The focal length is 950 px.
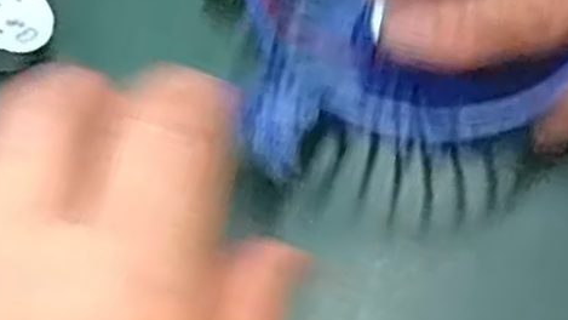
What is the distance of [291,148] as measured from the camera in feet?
0.78

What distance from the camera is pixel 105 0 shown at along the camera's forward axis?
28.9 cm

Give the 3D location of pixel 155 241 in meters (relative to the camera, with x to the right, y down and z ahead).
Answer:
(-0.021, 0.013, 0.150)

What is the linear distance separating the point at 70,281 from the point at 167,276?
0.01 m

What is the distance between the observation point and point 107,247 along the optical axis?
14.9cm

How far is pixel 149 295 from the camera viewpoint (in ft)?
0.47

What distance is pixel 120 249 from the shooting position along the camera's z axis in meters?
0.15

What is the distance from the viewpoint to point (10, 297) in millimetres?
144

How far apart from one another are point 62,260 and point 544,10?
14.4 cm

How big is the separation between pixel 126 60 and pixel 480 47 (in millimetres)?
102

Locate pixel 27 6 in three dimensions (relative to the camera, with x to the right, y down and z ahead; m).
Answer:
(-0.075, -0.045, 0.272)

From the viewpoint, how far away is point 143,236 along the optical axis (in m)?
0.15

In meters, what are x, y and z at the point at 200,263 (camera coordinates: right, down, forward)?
(-0.013, 0.017, 0.151)

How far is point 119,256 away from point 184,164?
0.86 inches

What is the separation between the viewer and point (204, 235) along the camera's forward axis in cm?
15.4

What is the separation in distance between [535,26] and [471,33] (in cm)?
1.6

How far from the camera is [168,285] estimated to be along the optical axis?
147 millimetres
